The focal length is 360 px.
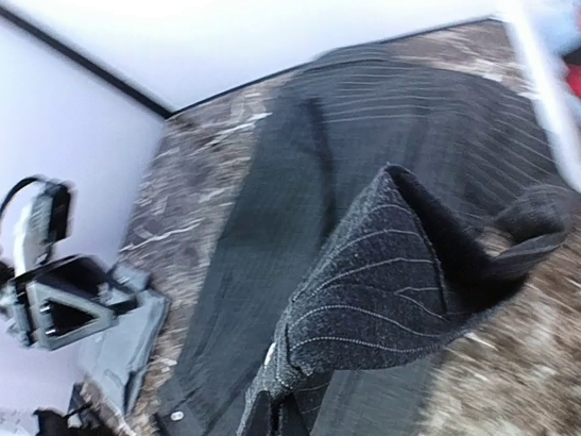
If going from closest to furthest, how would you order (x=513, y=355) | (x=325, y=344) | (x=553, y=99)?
(x=325, y=344) < (x=553, y=99) < (x=513, y=355)

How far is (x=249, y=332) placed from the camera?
0.43 metres

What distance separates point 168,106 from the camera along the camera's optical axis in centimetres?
88.5

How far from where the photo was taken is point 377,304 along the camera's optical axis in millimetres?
99

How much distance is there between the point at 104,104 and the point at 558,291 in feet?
3.03

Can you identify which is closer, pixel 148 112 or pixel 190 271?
pixel 190 271

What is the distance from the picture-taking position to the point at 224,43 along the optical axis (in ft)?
2.02

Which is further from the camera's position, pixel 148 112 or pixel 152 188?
pixel 148 112

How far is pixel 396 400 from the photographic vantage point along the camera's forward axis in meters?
0.30

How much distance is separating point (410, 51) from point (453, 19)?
91 mm

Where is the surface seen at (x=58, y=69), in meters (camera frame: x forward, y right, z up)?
(0.679, -0.535, 0.347)

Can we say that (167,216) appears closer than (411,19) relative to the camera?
No

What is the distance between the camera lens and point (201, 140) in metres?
0.70

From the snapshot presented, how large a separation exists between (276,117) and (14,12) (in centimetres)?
66.5

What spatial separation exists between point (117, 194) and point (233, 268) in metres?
0.48

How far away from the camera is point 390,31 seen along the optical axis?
49.9 centimetres

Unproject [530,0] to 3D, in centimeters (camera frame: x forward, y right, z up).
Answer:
(25.9, 23.7, 21.1)

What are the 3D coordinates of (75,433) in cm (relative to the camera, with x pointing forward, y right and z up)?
(49.4, -38.1, -38.8)

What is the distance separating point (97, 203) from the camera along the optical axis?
30.10 inches

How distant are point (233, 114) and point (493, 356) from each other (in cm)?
58.4

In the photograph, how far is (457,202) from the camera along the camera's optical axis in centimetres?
33.1

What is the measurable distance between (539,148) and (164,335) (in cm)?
57.1

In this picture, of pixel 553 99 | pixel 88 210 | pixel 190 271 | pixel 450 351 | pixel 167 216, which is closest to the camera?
pixel 553 99
